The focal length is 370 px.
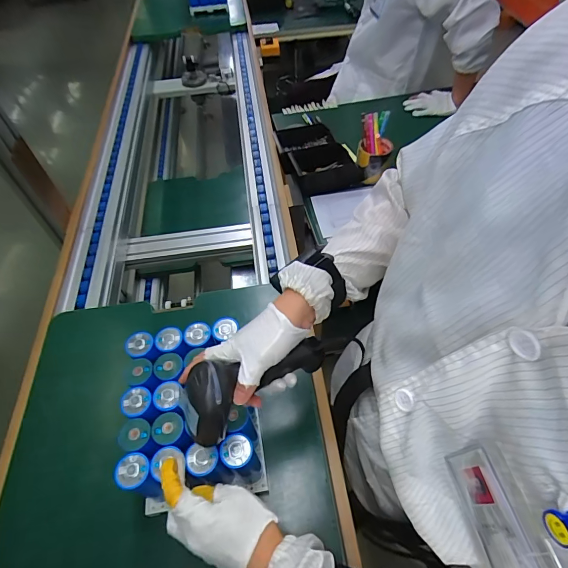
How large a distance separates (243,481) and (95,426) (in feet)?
0.90

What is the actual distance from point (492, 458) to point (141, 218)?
103.8 cm

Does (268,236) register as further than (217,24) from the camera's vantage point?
No

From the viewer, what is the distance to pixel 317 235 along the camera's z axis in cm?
82.7

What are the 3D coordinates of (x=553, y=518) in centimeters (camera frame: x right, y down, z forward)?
(14.3, 12.5, 19.9)

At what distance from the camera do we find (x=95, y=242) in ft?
2.67

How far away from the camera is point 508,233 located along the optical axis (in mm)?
239

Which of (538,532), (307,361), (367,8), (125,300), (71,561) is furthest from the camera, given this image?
(125,300)

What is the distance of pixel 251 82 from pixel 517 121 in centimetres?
83.5

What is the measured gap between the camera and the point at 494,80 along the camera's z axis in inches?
10.95

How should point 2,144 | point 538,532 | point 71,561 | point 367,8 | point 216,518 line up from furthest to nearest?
point 367,8 > point 2,144 > point 71,561 > point 216,518 > point 538,532

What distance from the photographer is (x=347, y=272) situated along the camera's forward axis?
425 millimetres

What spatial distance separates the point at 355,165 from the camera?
835 mm

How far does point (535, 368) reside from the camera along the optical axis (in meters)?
0.21

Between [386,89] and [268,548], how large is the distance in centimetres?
102.1

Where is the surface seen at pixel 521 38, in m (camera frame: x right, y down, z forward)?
(0.168, -0.173, 0.264)

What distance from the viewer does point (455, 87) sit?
3.083 ft

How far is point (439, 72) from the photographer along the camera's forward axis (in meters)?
0.99

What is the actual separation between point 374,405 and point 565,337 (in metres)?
0.26

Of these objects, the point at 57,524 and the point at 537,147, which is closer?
the point at 537,147

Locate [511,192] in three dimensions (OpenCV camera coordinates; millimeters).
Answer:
(149, -60, 246)

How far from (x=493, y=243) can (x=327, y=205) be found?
61.2 cm
